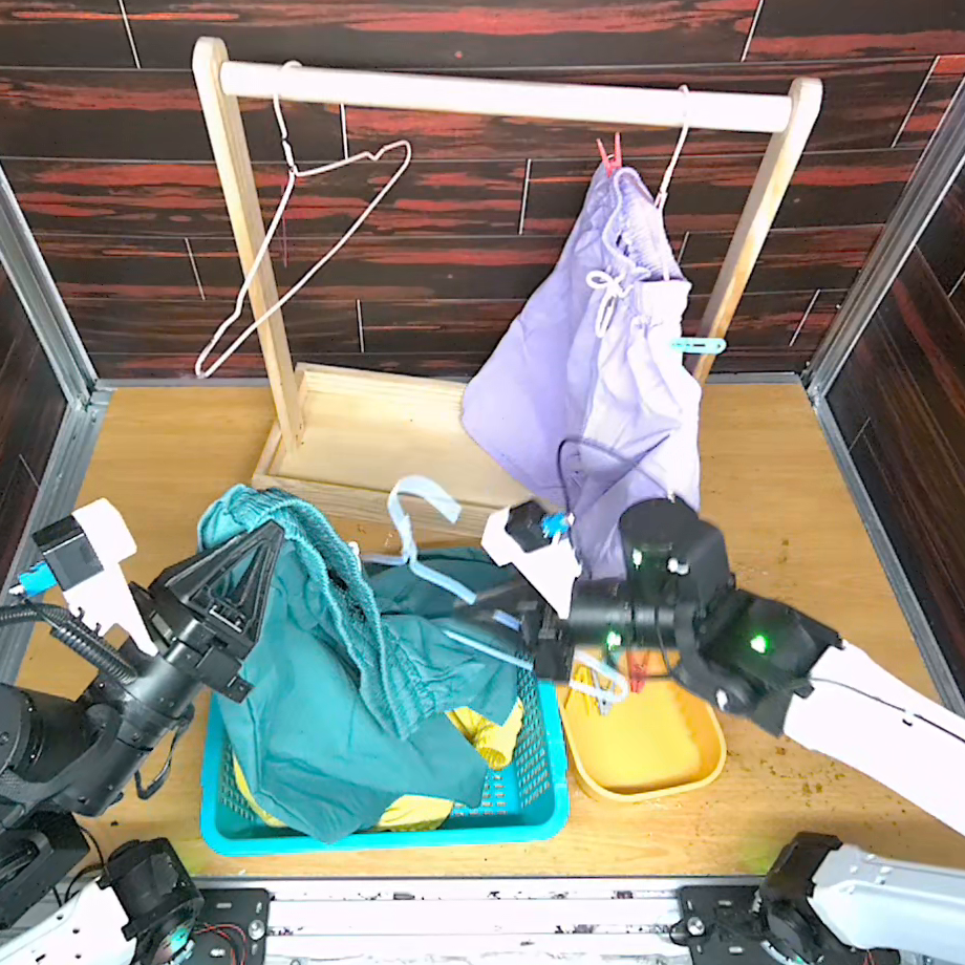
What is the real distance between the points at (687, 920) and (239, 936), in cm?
43.7
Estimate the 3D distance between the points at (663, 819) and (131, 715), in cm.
61.2
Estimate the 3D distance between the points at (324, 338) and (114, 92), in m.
0.427
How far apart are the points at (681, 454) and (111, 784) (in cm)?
54.4
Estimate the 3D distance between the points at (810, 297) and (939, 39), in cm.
36.4
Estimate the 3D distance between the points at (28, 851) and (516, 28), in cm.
86.7
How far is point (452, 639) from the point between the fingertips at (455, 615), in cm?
5.8
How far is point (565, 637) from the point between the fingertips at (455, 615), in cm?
10.5
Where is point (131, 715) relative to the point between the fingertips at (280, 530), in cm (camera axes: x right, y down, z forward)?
-8.0, 10.6, -5.5
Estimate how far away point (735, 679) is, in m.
0.528
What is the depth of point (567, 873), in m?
0.787
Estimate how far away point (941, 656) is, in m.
0.986
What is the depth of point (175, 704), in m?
0.471
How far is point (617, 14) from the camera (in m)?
0.820
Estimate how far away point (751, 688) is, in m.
0.523
